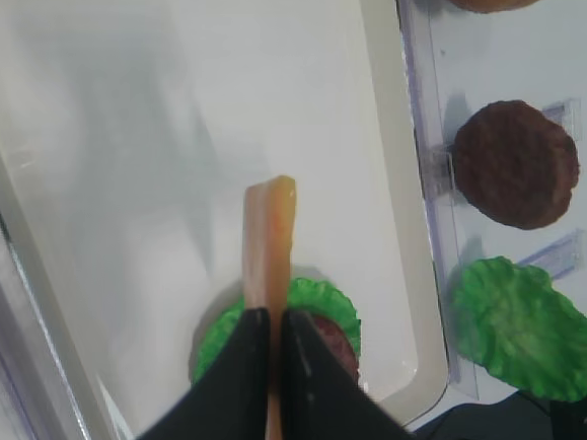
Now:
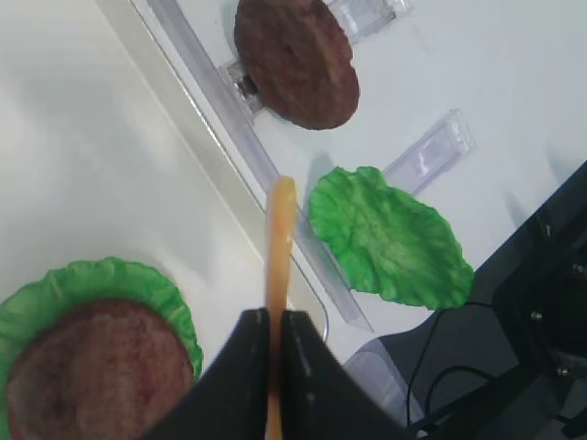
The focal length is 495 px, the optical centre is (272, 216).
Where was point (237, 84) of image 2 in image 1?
[441, 164]
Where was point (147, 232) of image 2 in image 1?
[339, 264]
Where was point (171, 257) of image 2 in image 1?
[348, 289]
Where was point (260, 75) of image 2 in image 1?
[466, 164]
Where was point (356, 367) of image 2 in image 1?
hidden
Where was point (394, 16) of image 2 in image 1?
hidden
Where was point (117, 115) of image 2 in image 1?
[352, 165]
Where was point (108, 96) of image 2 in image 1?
[351, 149]
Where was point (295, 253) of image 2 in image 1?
[439, 315]
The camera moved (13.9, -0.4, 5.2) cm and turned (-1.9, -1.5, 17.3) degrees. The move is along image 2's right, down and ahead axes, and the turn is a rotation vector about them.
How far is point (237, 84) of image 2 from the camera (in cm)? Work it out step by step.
Same point in image 1: (441, 164)
Lens distortion: small
Corrected for the turn = (441, 164) rotated by (1.9, 1.5, -17.3) degrees = (430, 96)
Parallax in x = 430 - 237 = 193 px
Pixels from centre = 430 - 272 = 158 px
Depth = (focal length × move right - pixels from centre × move ahead) / parallax = (495 × 13.9 - 158 × 5.2) / 193 = (6880.5 - 821.6) / 193 = 6058.9 / 193 = 31.4 cm
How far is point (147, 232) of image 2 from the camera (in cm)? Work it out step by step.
Same point in image 1: (339, 264)
Lens distortion: small
Corrected for the turn = (339, 264) rotated by (1.9, 1.5, -17.3) degrees = (361, 224)
Parallax in x = 361 - 147 = 214 px
Pixels from centre = 361 - 272 = 89 px
Depth = (focal length × move right - pixels from centre × move ahead) / parallax = (495 × 13.9 - 89 × 5.2) / 214 = (6880.5 - 462.8) / 214 = 6417.7 / 214 = 30.0 cm
